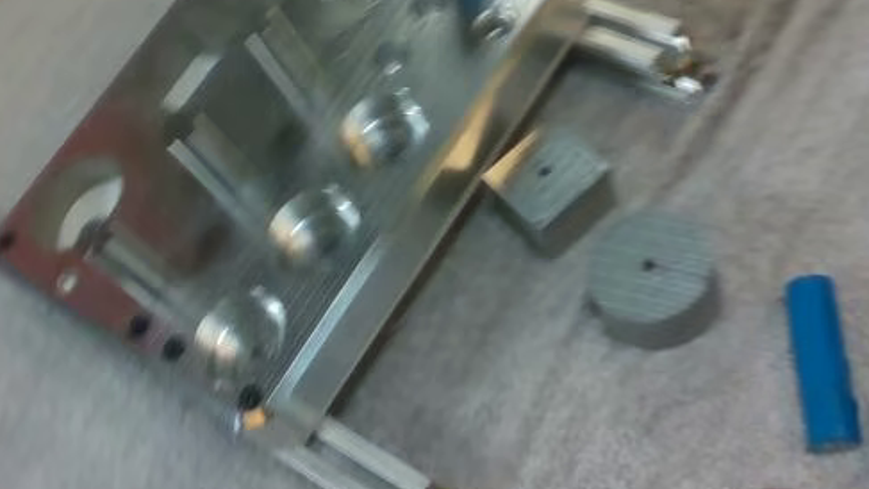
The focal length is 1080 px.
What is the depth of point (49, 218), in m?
0.51
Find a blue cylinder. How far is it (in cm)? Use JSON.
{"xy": [812, 309], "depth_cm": 40.9}
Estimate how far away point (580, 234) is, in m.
0.47
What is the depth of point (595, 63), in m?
0.51
